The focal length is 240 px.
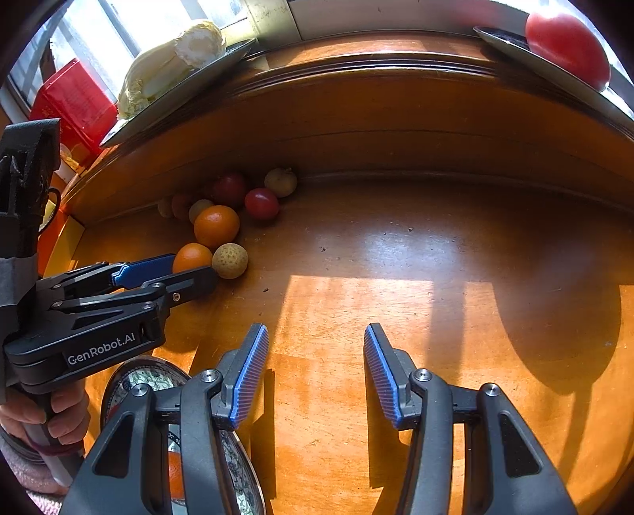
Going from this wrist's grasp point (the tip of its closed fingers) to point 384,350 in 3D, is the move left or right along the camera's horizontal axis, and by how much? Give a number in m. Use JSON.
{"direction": "right", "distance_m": 0.027}

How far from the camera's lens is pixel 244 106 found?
0.136 meters

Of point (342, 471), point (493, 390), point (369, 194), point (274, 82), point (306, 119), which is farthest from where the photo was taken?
point (369, 194)

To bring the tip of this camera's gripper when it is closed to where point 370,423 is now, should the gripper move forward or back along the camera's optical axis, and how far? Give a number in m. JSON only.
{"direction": "back", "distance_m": 0.023}

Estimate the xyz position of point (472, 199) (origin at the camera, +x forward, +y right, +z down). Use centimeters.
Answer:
(14.7, 11.3, -4.8)

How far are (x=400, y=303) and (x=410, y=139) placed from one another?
0.109m

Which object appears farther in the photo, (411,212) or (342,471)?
(411,212)

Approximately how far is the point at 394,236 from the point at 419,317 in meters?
0.055

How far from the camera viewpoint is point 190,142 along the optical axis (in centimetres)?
16.7

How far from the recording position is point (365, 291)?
0.462 ft

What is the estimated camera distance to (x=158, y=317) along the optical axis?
0.280 ft

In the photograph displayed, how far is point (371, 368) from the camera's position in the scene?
0.103 meters

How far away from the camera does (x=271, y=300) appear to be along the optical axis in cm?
15.4

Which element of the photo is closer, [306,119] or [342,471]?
[342,471]

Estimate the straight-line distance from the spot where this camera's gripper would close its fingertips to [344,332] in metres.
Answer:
0.015

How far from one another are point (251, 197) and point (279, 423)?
0.154 metres

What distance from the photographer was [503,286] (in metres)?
0.117

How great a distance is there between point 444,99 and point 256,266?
167 millimetres

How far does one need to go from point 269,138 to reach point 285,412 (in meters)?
0.183

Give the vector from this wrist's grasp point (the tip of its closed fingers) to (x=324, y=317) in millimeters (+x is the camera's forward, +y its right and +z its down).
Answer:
(11, 3, -6)

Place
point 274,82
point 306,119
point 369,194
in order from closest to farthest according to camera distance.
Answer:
1. point 274,82
2. point 306,119
3. point 369,194

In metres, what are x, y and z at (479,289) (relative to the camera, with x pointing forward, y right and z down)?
(0.121, 0.096, 0.014)

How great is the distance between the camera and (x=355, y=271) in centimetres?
14.8

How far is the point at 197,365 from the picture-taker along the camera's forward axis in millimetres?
146

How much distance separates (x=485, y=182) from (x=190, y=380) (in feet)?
0.717

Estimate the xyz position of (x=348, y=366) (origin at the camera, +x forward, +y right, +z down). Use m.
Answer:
(0.124, 0.017, 0.055)
